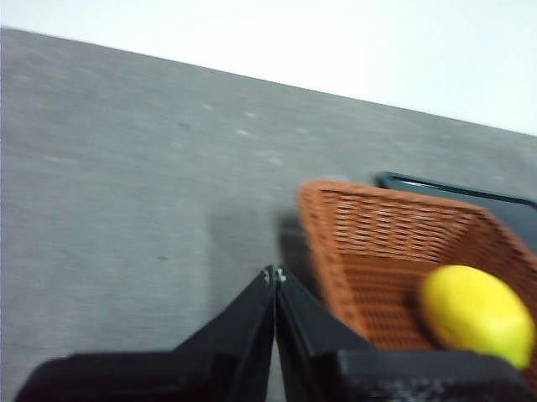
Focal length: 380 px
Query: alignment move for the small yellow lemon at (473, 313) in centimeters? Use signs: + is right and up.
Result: [12.4, -7.7]
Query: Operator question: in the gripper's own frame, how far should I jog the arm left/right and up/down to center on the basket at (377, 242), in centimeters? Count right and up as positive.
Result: [9.1, -8.1]
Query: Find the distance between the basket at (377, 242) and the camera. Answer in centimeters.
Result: 34.0
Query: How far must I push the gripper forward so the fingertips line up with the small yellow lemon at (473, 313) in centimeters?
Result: 8.4
